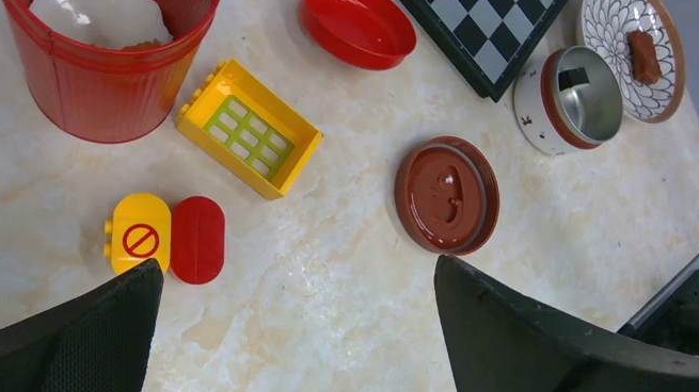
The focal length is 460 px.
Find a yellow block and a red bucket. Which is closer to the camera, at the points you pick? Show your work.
Yellow block: pixel (138, 228), depth ≈ 31.2 cm
Red bucket: pixel (102, 91), depth ≈ 24.4 cm
Comparison: 24.4 < 31.2
Closer to the camera: red bucket
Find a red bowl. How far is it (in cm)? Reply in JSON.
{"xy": [358, 23], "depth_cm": 43.8}
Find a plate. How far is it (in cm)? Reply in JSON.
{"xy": [624, 7], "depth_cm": 61.3}
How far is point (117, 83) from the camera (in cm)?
23.4
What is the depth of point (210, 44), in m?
0.39
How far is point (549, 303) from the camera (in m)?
0.51
